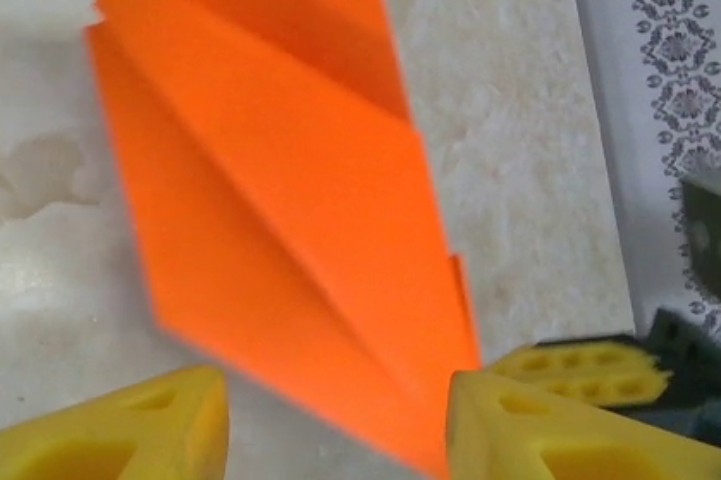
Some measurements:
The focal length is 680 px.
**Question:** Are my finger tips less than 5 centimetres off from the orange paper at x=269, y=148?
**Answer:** no

